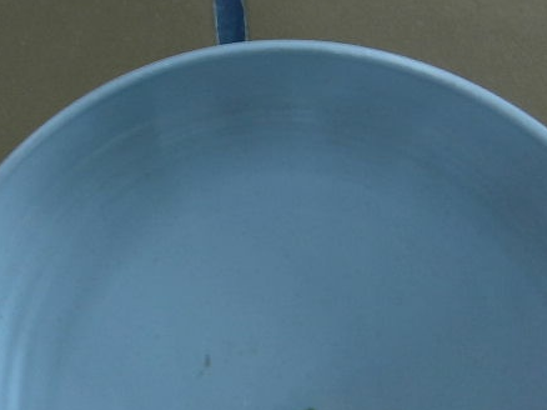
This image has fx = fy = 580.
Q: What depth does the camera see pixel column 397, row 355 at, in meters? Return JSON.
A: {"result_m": 0.155}
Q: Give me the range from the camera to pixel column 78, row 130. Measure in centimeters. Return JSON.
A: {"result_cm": 15.3}
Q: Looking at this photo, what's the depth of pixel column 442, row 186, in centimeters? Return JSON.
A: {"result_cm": 15.2}
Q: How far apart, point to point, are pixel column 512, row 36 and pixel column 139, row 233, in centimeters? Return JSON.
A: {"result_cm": 11.9}
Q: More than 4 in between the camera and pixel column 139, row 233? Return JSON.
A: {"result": true}
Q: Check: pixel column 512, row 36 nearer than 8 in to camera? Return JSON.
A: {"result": true}
